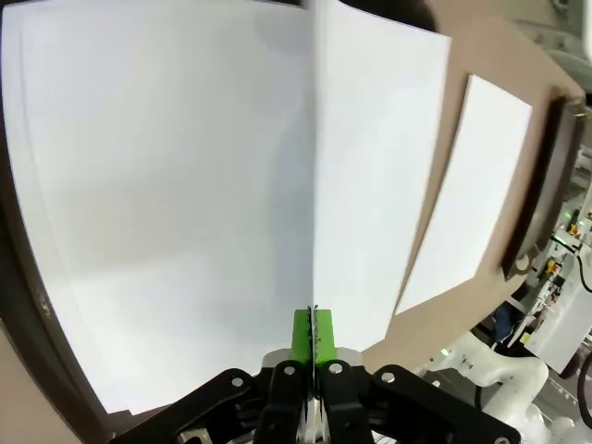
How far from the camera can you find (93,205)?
0.150m

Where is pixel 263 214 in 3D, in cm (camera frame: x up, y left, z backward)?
(1.4, 2.4, -21.4)

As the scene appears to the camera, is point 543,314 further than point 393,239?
Yes

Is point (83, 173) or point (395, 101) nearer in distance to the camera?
point (83, 173)

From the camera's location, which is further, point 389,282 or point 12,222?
point 389,282

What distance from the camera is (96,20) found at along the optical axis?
0.108 metres

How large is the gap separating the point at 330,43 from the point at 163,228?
0.477ft

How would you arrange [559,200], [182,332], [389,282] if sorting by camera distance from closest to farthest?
1. [182,332]
2. [389,282]
3. [559,200]

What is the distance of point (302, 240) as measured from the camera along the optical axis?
0.245 meters

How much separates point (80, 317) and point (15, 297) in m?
0.046

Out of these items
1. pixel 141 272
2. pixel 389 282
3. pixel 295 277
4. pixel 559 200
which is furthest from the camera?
pixel 559 200

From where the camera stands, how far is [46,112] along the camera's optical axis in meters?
0.115

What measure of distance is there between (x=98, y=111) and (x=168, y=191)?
0.059m

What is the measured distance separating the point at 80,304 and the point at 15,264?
4.8 cm

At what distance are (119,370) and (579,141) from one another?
945 millimetres

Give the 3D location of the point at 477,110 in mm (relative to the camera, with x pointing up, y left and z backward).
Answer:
(132, -188, -301)

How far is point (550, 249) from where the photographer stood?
5.938ft

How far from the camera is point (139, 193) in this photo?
0.530ft

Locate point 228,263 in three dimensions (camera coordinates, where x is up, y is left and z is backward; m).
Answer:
(-0.018, 0.047, -0.217)

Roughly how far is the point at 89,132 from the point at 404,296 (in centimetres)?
36.9

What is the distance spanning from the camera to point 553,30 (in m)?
1.922

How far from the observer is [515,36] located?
0.943ft

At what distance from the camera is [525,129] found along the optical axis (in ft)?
1.309
